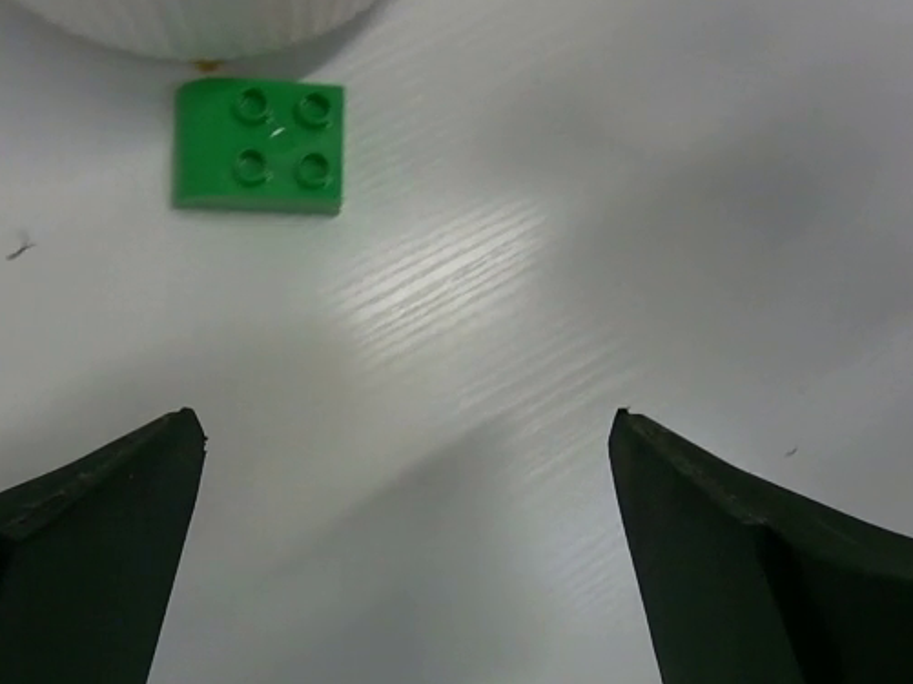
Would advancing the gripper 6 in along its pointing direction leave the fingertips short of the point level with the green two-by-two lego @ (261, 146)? no
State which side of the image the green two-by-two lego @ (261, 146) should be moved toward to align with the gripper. right
